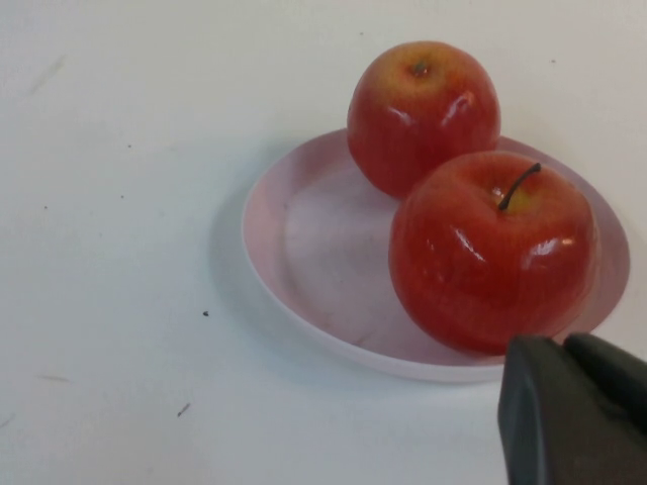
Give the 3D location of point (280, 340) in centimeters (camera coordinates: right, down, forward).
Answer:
(-1.7, 4.0, 27.3)

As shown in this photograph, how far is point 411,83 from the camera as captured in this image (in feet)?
0.97

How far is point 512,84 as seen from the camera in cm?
44.8

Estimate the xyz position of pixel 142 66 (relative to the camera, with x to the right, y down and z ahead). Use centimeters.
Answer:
(-13.7, -14.3, 47.4)

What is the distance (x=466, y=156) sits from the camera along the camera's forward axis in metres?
0.25

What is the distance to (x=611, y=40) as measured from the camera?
500 millimetres

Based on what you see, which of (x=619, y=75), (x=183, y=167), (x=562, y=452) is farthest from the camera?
(x=619, y=75)

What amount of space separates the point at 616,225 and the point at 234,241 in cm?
19.0

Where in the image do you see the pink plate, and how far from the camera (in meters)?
(304, 254), 0.311 meters

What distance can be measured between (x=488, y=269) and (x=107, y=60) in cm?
38.1

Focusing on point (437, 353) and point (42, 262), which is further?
point (42, 262)

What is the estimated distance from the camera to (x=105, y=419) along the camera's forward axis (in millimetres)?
245

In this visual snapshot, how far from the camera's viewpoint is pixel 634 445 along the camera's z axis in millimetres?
72

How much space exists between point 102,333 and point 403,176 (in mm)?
163

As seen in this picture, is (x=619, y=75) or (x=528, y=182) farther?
(x=619, y=75)

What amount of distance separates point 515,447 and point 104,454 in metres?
0.18

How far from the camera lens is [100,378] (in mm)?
259

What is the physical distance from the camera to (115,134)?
40.2cm
